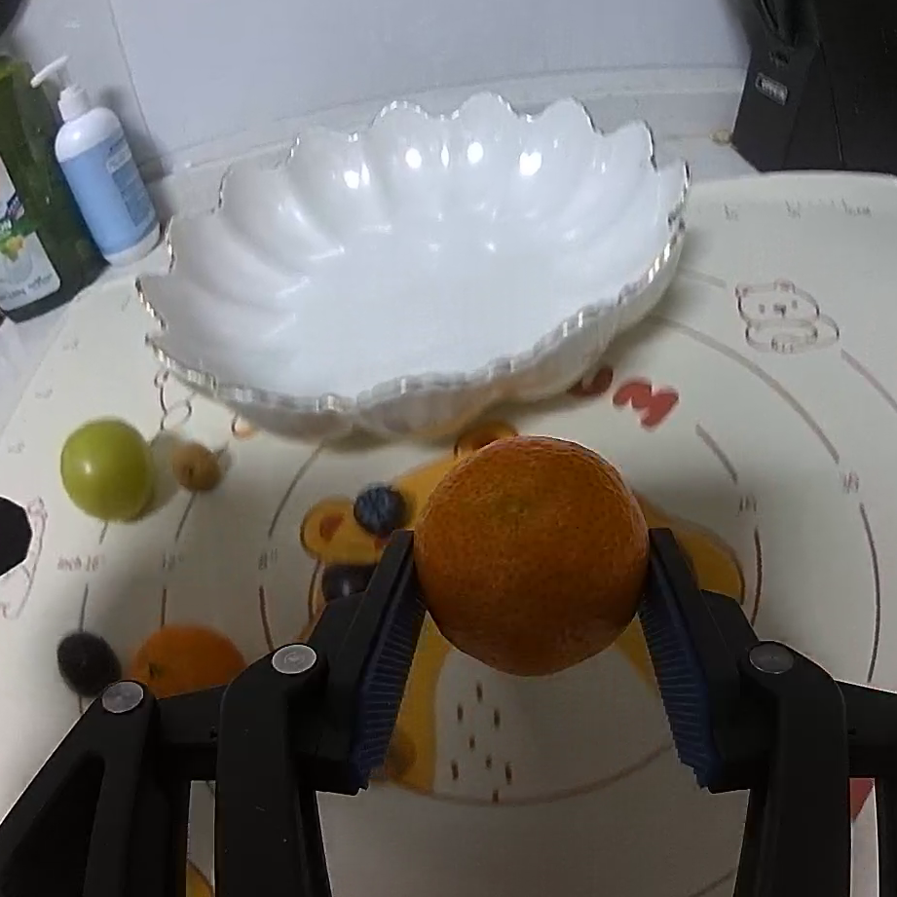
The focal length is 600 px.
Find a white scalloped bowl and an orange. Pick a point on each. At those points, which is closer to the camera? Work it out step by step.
White scalloped bowl: at (421, 273), depth ≈ 34.5 cm
Orange: at (529, 541), depth ≈ 9.6 cm
Depths: 9.6 < 34.5
Answer: orange
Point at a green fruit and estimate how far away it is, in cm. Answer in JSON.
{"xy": [107, 462], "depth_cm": 21.5}
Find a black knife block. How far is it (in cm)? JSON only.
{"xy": [842, 96], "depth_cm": 35.3}
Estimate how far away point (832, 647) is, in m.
0.178
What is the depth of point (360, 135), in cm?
37.7
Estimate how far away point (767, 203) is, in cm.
38.9
